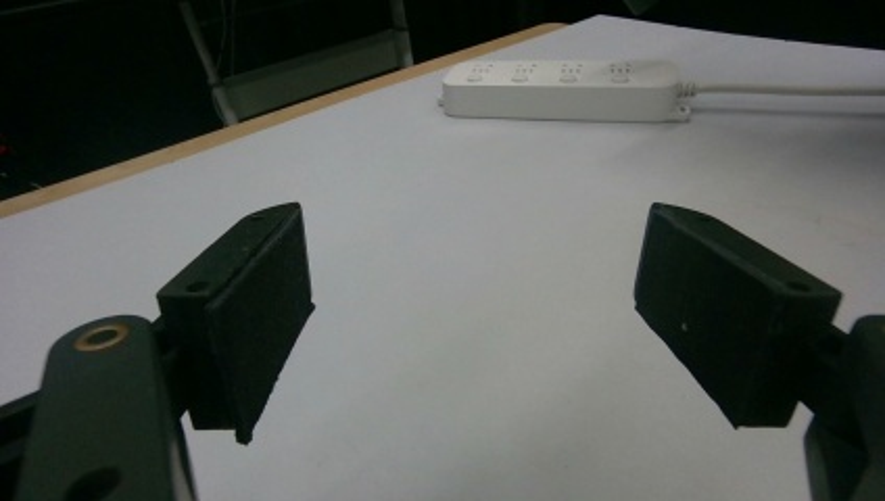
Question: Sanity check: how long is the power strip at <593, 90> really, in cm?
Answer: 19.8 centimeters.

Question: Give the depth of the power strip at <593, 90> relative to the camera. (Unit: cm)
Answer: 37.3 centimeters.

